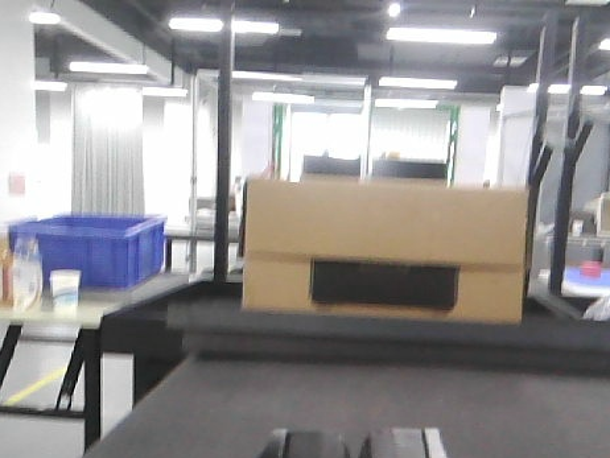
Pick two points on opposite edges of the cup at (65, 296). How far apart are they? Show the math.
True size: about 9.1 cm
Endpoints: (65, 269), (65, 312)
Size in pixels = 312 - 269 = 43 px
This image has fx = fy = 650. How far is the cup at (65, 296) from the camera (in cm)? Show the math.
Depth = focal length * true size / size in pixels = 650 * 9.1 / 43 = 137.6 cm
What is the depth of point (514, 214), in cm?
99.7
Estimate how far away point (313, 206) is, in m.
1.00
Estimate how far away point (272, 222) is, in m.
1.01
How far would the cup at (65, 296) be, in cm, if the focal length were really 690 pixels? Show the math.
Depth = focal length * true size / size in pixels = 690 * 9.1 / 43 = 146.0 cm
